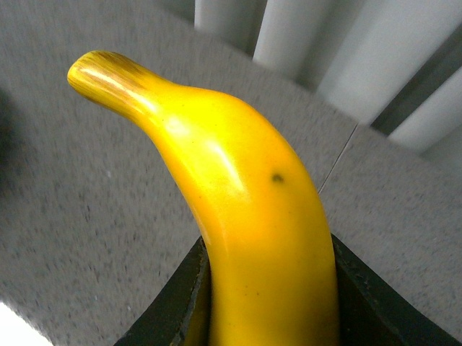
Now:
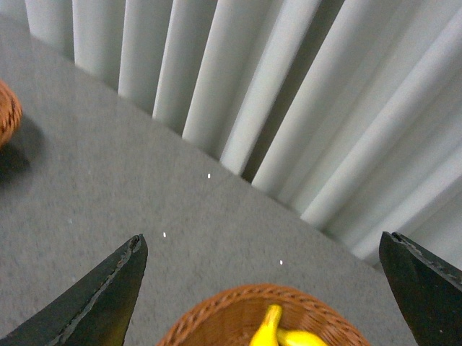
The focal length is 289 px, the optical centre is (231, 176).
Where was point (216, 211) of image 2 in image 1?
[349, 214]
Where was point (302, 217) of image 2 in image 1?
out of view
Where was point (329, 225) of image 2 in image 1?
out of view
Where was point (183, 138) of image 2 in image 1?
[257, 60]
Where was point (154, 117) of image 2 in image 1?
[199, 29]
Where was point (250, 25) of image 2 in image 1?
out of view
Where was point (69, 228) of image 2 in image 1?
[95, 318]
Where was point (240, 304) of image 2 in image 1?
out of view
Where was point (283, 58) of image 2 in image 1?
out of view
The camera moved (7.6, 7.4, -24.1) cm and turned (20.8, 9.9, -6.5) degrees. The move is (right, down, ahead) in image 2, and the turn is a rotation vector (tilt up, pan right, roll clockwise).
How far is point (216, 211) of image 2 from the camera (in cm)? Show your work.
Match in image 1: (349, 214)
Lens distortion: small
With the camera's turn undone = (349, 214) rotated by (-20.8, -9.9, 6.5) degrees = (293, 338)
Shift in y = 338 − 211 = 127 px
Pixels from centre = 338 − 176 = 162 px
Depth = (focal length × move down − pixels from centre × move ahead) ÷ shift = (289 × 7.4 − 162 × (-24.1)) ÷ 127 = (2138.6 − (-3904.2)) ÷ 127 = 6042.8 ÷ 127 = 47.6 cm
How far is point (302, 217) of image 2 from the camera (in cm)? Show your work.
Match in image 1: out of view, so can't triangulate
Estimated depth ≈ 54.2 cm
